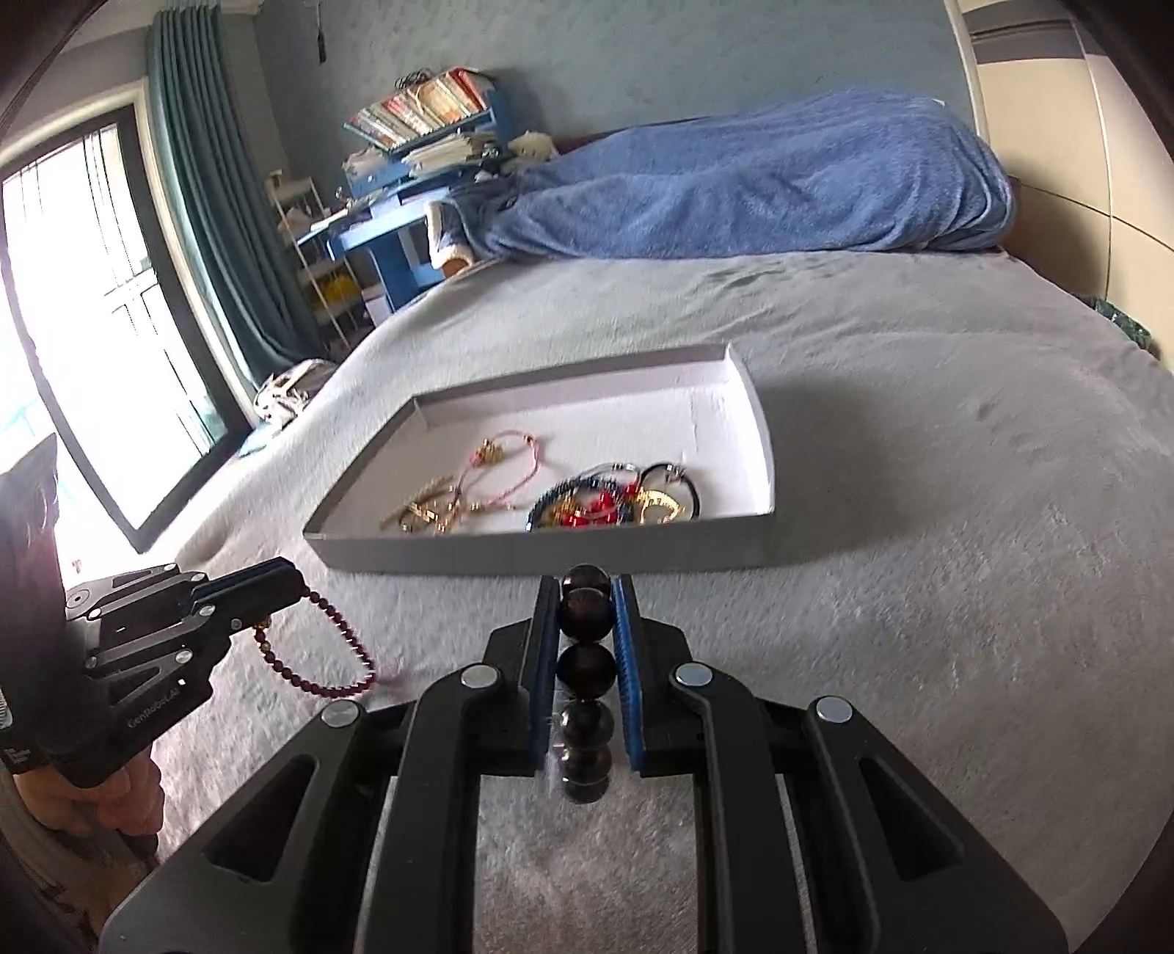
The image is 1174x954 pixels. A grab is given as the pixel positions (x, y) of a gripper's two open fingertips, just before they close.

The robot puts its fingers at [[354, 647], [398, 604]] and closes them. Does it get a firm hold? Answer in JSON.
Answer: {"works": false, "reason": "misses"}

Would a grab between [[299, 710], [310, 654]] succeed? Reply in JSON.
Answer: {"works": true}

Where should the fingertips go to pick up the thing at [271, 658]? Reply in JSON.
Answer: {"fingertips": [[278, 694], [318, 655]]}

